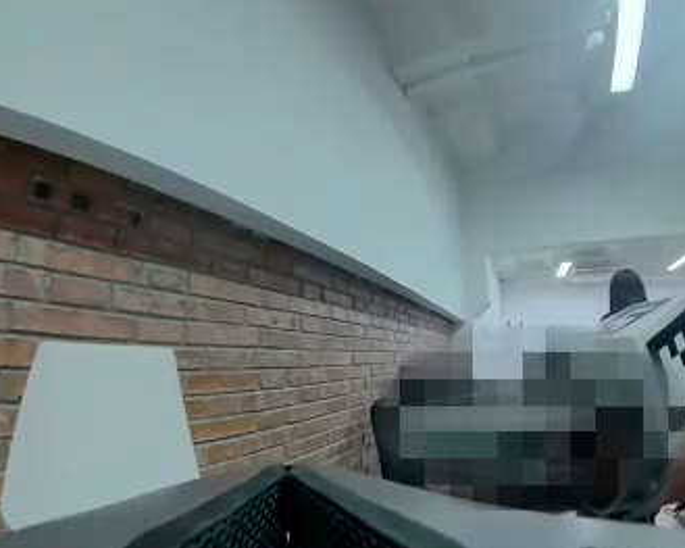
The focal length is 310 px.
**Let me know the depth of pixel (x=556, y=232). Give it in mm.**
~2776 mm.

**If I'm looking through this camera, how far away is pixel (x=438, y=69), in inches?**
~74 in.

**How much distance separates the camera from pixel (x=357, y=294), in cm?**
~137 cm.

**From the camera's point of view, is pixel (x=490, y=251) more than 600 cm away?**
No.

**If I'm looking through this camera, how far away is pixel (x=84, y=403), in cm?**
~19 cm.

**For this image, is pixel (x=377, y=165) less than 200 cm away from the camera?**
Yes.

